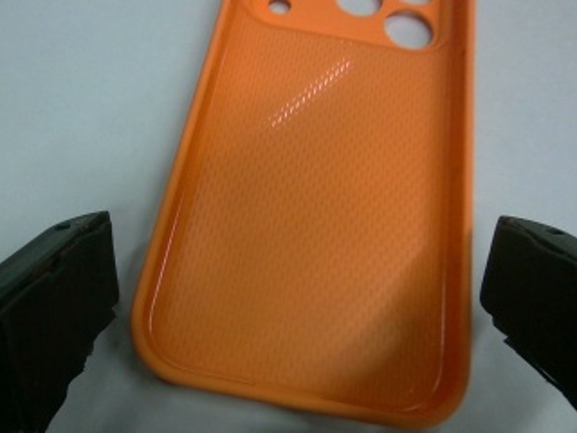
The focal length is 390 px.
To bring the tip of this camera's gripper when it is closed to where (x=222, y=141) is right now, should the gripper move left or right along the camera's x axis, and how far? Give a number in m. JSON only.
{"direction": "left", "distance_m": 0.021}

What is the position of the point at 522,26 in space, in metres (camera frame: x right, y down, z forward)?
(0.081, -0.066, 0.141)

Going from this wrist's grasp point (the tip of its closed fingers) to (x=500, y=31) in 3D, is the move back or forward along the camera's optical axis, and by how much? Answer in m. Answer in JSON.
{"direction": "forward", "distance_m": 0.025}

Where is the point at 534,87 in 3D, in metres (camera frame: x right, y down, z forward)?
(0.080, -0.042, 0.132)

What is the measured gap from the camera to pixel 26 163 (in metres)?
0.10

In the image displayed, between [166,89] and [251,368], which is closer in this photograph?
[251,368]

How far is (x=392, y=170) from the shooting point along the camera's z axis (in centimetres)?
11.3

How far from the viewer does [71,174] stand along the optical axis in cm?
10.4

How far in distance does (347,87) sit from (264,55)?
0.03m

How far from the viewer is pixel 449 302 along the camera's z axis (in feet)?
0.33

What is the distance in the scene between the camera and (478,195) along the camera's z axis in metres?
0.12

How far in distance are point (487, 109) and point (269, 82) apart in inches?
2.72

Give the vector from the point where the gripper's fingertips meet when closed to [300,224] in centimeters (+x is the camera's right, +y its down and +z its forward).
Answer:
(0.1, -0.5, -1.0)

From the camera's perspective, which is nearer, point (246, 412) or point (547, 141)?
point (246, 412)

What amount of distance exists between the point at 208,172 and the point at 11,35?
0.08 meters

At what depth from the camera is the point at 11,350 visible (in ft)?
0.18

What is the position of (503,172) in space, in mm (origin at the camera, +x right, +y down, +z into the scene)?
(63, -13, 119)

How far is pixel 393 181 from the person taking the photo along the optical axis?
11.1 centimetres

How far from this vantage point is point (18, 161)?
10.3 cm

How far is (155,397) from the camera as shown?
0.09 meters

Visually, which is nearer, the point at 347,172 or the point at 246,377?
the point at 246,377

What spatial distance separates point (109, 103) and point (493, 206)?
0.377 ft

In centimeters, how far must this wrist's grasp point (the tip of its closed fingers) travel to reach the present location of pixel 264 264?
1.7

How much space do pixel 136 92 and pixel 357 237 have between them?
3.06 inches
